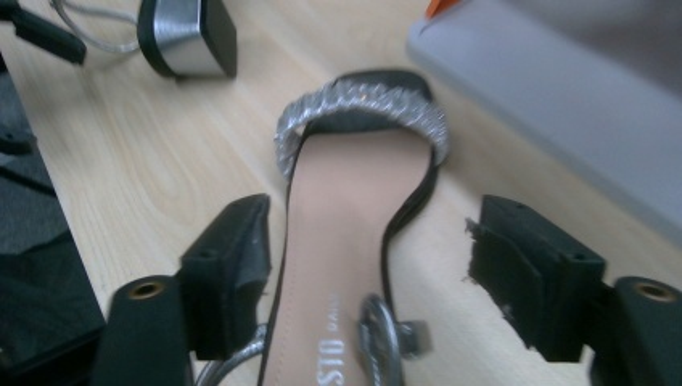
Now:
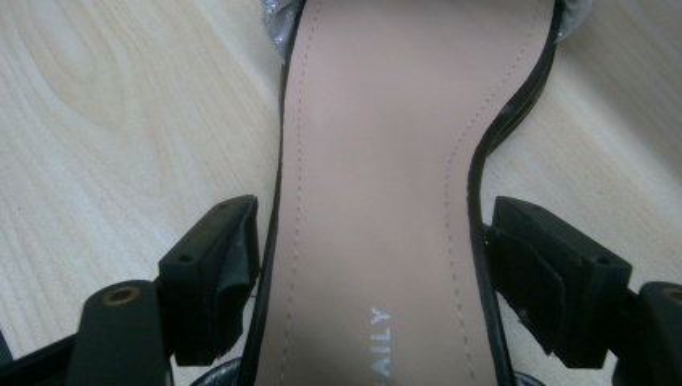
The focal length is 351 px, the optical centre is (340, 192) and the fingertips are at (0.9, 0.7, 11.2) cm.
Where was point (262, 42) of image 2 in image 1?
[277, 173]
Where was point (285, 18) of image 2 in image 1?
[290, 160]
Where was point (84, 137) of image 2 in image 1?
[171, 230]
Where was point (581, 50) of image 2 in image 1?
[455, 169]
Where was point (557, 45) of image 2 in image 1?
[439, 167]
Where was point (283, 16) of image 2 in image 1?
[289, 160]
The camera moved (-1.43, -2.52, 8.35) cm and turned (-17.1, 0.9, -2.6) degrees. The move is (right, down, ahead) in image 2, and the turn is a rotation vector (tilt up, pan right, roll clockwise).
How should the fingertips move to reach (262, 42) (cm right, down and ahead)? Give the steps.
Same point in image 1: (277, 173)
Lens distortion: small
With the camera's turn undone = (277, 173) rotated by (17.1, -0.9, 2.6) degrees = (270, 59)
Shift in y = 59 - 42 = 17 px
Pixels from centre = 59 - 192 = -133 px
Depth = (focal length * move down - pixels from centre * move ahead) / shift = (351 * (-2.52) - (-133) * 8.35) / 17 = (-884.52 - (-1110.55)) / 17 = 226.03 / 17 = 13.3 cm
Right of the camera = (x - centre x) * depth / focal length = (262 - 340) * 13.3 / 351 = -3.0 cm
Down from the camera = (y - centre y) * depth / focal length = (42 - 192) * 13.3 / 351 = -5.7 cm
Offset = (right, down, depth) - fingertips = (-3.0, -5.7, 13.3) - (0.9, 0.7, 11.2) = (-3.9, -6.4, 2.1) cm
Would the fingertips close on that exact spot? no
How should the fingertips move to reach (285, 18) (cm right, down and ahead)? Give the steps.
Same point in image 1: (290, 160)
Lens distortion: small
With the camera's turn undone = (290, 160) rotated by (17.1, -0.9, 2.6) degrees = (284, 45)
Shift in y = 45 - 18 = 27 px
Pixels from centre = 45 - 192 = -147 px
Depth = (focal length * move down - pixels from centre * move ahead) / shift = (351 * (-2.52) - (-147) * 8.35) / 27 = (-884.52 - (-1227.45)) / 27 = 342.93 / 27 = 12.7 cm
Right of the camera = (x - centre x) * depth / focal length = (285 - 340) * 12.7 / 351 = -2.0 cm
Down from the camera = (y - centre y) * depth / focal length = (18 - 192) * 12.7 / 351 = -6.3 cm
Offset = (right, down, depth) - fingertips = (-2.0, -6.3, 12.7) - (0.9, 0.7, 11.2) = (-2.9, -7.0, 1.5) cm
Would the fingertips close on that exact spot? no
